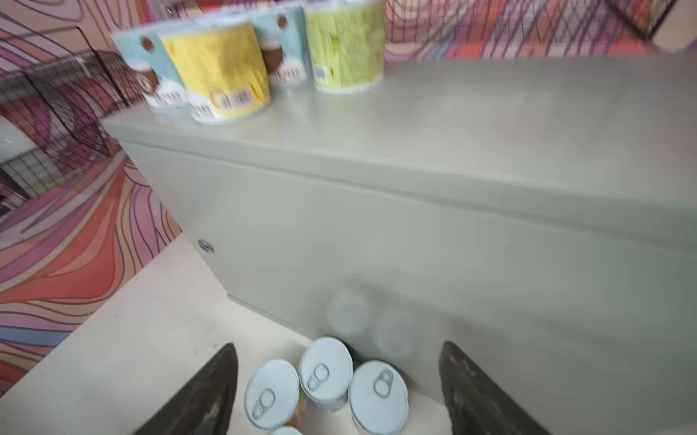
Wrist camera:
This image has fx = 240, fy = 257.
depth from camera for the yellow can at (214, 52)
183 mm
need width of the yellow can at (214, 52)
67 mm
